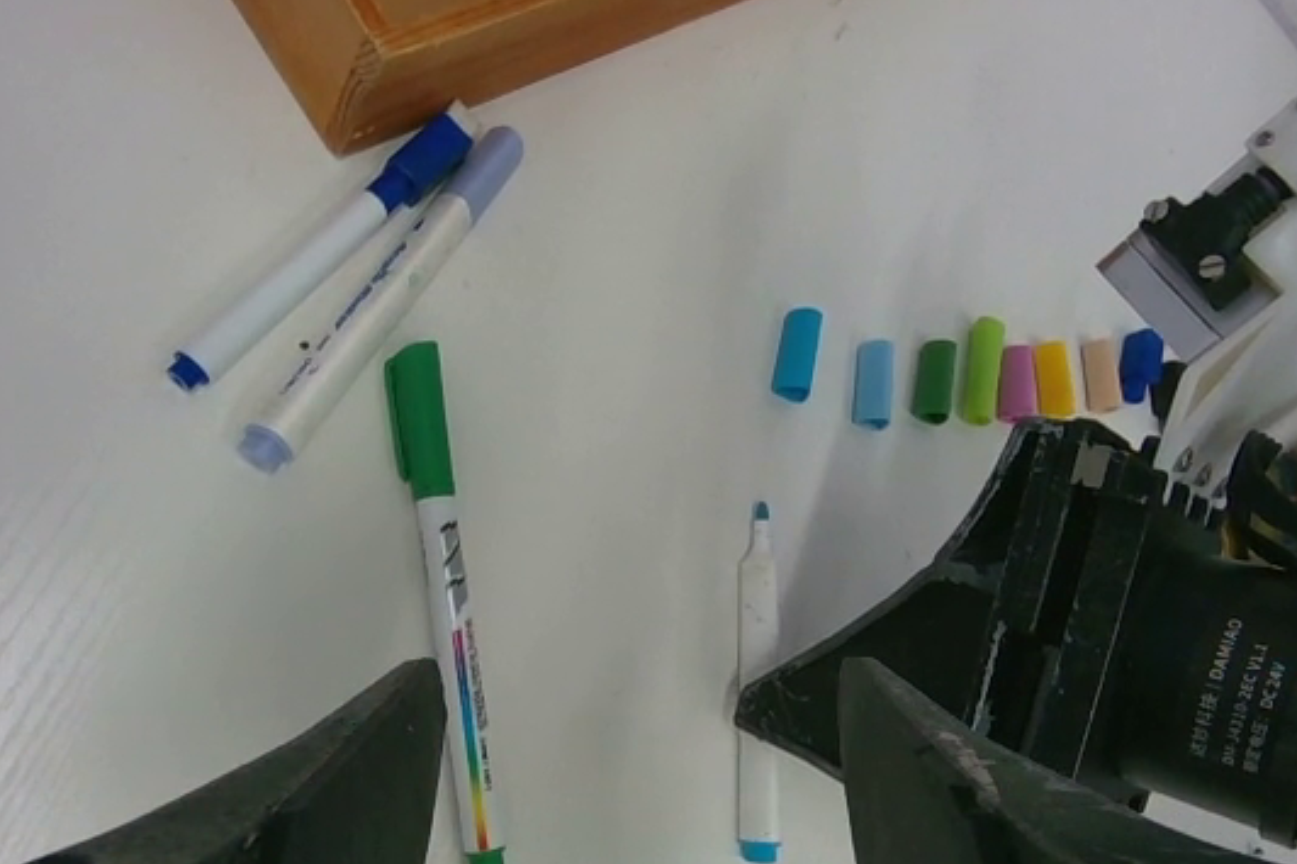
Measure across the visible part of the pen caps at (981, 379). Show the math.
Physical span ≈ 4.3 cm
Edges: (977, 425), (988, 318)
Apparent span = √((988 - 977)² + (425 - 318)²) = 108 px
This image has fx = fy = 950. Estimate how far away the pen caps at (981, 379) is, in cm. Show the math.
Depth = focal length × physical span / apparent span = 950 × 4.3 / 108 = 37.8 cm
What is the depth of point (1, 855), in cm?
19.9
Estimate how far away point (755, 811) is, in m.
0.287
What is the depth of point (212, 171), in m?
0.237
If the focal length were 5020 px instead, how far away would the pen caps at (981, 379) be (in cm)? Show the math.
Depth = focal length × physical span / apparent span = 5020 × 4.3 / 108 = 199.9 cm
